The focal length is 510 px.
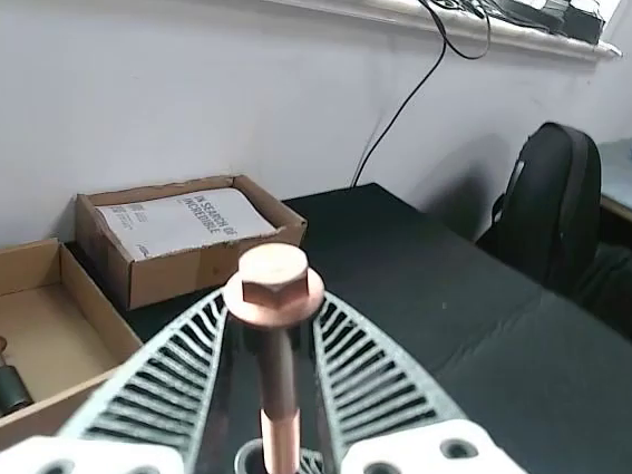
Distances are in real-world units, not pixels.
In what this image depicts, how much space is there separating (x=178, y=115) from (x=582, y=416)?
1.609 ft

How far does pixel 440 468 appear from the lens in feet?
0.245

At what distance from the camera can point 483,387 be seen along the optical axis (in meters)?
0.459

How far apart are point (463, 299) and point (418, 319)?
0.276 ft

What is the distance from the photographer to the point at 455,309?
1.791 feet

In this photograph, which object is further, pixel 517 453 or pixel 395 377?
pixel 517 453

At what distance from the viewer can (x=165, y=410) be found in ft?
0.299

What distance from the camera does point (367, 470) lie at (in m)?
0.076

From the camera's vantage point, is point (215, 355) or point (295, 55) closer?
point (215, 355)

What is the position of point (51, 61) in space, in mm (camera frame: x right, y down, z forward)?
(-209, -138, 399)

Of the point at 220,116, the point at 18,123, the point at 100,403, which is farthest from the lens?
the point at 220,116

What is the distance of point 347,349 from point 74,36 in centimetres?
39.9

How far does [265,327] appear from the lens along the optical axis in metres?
0.115

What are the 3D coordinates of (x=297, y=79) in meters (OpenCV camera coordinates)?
(-0.024, -0.197, 0.631)

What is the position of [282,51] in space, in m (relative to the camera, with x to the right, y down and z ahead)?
(-0.039, -0.217, 0.589)

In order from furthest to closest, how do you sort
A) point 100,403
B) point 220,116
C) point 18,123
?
point 220,116 → point 18,123 → point 100,403

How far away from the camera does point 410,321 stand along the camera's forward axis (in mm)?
504

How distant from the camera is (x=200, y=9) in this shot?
47.2 centimetres

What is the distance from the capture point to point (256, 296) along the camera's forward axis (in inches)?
4.61

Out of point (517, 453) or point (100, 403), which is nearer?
point (100, 403)

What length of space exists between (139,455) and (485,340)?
19.33 inches

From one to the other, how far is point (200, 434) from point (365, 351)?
3.6cm
